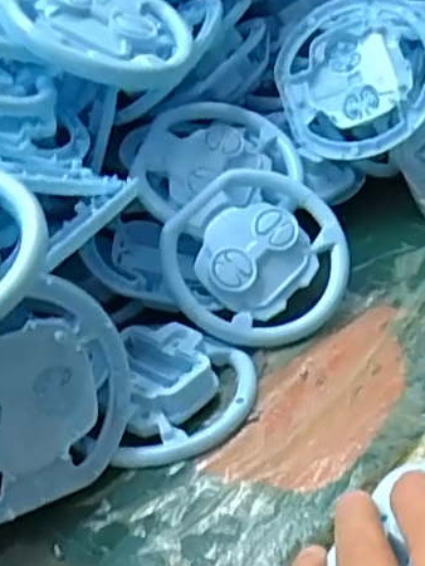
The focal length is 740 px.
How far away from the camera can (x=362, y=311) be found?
42.3 cm

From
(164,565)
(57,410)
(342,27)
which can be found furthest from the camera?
(342,27)

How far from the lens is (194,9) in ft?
1.634

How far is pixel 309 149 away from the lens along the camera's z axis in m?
0.487

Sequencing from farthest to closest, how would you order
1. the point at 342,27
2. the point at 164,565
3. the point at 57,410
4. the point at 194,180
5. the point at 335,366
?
the point at 342,27 > the point at 194,180 > the point at 335,366 > the point at 57,410 > the point at 164,565

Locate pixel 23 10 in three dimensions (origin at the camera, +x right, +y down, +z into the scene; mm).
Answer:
(-95, -134, 390)

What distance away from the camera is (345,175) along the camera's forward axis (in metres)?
0.509

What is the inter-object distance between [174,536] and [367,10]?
0.355 metres

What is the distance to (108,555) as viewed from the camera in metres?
0.296

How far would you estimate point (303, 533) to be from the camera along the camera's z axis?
29.6 cm

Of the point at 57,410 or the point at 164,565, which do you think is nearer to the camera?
the point at 164,565

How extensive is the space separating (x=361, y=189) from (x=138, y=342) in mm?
212

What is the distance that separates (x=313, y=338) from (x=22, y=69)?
0.693 feet

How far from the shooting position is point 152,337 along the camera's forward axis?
0.390 metres

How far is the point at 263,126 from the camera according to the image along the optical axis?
475 millimetres

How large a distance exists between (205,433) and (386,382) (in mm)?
96

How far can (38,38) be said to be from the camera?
38.3 centimetres

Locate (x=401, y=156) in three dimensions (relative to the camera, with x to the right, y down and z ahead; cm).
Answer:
(12.0, -7.9, 48.4)

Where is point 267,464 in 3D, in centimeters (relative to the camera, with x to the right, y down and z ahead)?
(2.5, 8.3, 32.9)

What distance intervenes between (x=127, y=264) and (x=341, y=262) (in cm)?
12.2

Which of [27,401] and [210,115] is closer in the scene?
[27,401]

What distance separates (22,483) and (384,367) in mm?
189
